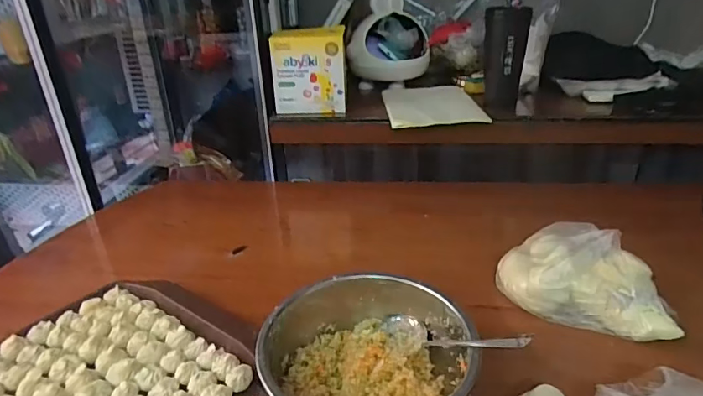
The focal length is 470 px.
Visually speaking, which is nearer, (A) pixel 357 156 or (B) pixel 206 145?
(A) pixel 357 156

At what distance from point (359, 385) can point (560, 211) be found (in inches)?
22.27

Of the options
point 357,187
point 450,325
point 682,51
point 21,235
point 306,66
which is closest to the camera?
point 450,325

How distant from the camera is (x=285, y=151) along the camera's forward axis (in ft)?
3.307

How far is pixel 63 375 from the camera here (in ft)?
1.521

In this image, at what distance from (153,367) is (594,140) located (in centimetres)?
85.5

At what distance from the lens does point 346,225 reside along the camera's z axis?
1076 millimetres

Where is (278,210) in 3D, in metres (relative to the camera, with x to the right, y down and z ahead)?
(-0.162, 0.027, 1.048)

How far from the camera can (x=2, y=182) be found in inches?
49.09

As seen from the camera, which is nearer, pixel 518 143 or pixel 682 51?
pixel 518 143

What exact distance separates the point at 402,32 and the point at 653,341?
82.0cm

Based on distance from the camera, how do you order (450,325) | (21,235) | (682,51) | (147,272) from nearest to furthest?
(450,325) → (147,272) → (682,51) → (21,235)

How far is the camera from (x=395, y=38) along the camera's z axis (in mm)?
1082

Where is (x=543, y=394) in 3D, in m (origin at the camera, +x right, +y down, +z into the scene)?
(0.166, 0.170, 0.407)

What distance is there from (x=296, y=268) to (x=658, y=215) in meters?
0.721

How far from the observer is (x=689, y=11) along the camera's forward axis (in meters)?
1.136

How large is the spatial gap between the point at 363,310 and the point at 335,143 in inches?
21.77

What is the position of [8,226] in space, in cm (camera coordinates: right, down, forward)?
(-105.2, 8.9, 144.4)

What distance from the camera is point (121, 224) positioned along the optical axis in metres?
0.803

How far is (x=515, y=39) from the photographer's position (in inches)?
34.78

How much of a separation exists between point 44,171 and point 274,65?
0.807m

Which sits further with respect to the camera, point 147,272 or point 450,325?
point 147,272

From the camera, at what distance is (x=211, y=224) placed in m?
0.837
